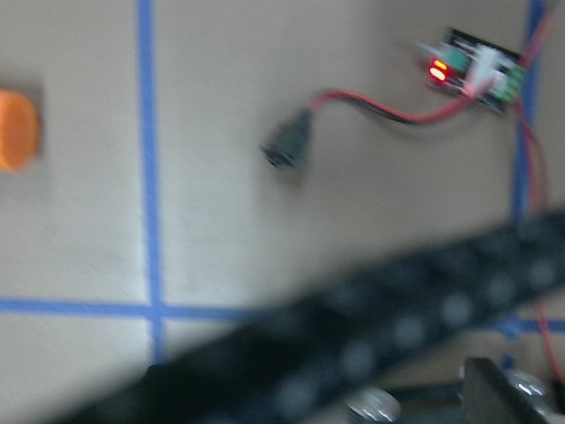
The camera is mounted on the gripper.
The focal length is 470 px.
The range from the camera to the point at x=91, y=173 is 30.8 centimetres.
The depth of the point at x=1, y=380 is 33.2 centimetres.
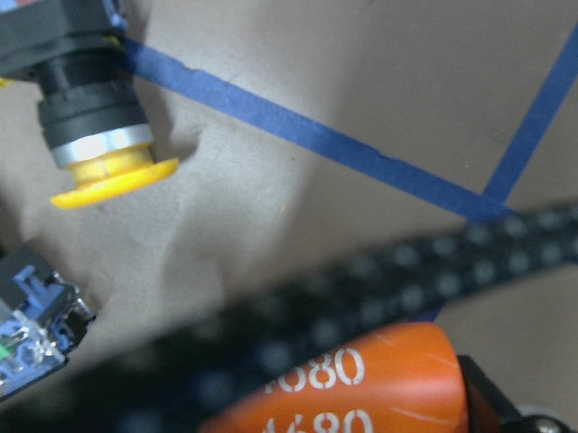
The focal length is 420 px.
The range from the camera to the point at x=221, y=137 is 14.6 centimetres.
The depth of the point at x=262, y=262 is 16.2 centimetres.
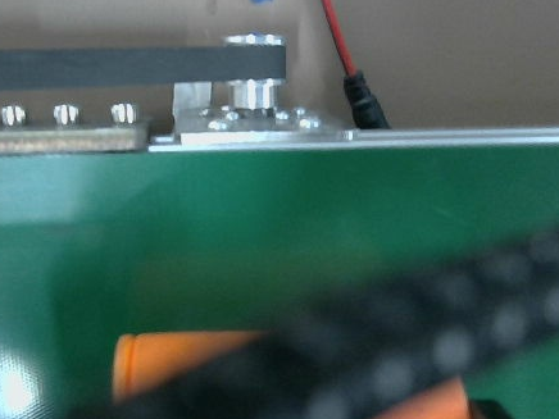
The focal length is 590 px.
The range from the camera to the point at x=369, y=356 is 14.2 centimetres.
The depth of the point at x=196, y=385 is 13.0 centimetres.
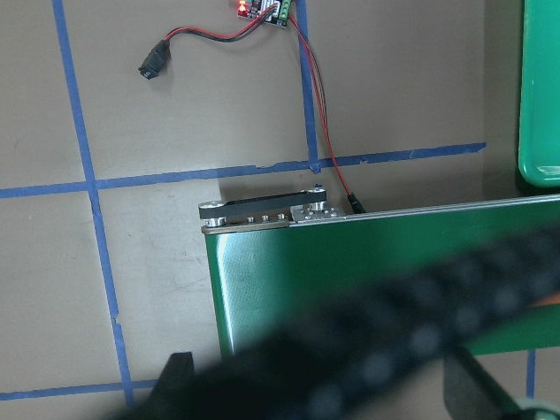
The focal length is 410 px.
The range from the camera to the point at x=517, y=127 is 43.4 centimetres.
The depth of the point at x=57, y=233 is 44.8 centimetres.
